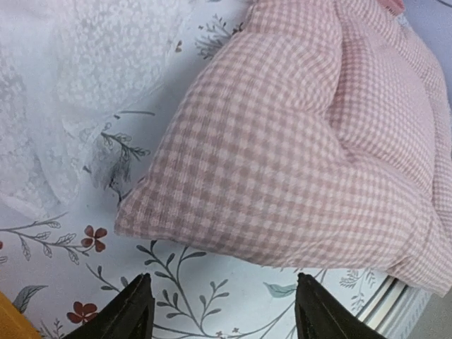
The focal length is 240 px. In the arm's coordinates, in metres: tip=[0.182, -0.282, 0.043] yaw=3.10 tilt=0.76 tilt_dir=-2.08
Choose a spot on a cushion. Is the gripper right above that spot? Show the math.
Cushion: pixel (304, 155)
Where the gripper would land: (198, 270)
Error right in the image ≈ 0.031 m
Error up in the image ≈ 0.057 m
Image right, in the arm's axes = (cos(yaw), sin(yaw)) = (cos(3.10), sin(3.10)) = (-0.999, 0.042)
Image up, in the arm's axes = (-sin(yaw), cos(yaw)) = (-0.042, -0.999)
Move = error right × image right + error up × image up = 0.031 × (-0.999, 0.042) + 0.057 × (-0.042, -0.999) = (-0.033, -0.056) m
New position = tip + move = (0.182, -0.282) + (-0.033, -0.056) = (0.149, -0.338) m
Length of the move = √((-0.033)² + (-0.056)²) = 0.065 m
Lined up (within 0.02 m)? 0.065 ≥ 0.02, so no
